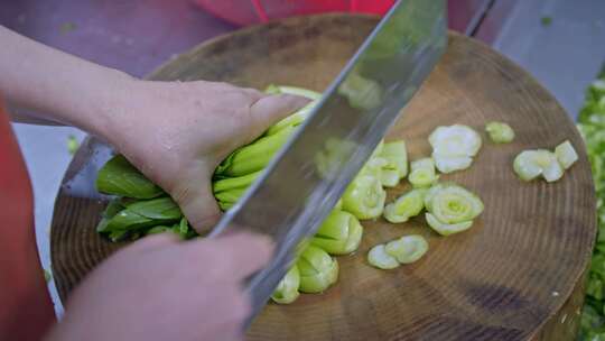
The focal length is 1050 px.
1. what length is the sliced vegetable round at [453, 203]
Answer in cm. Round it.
4 centimeters
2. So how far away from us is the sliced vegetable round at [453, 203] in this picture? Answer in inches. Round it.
31 inches
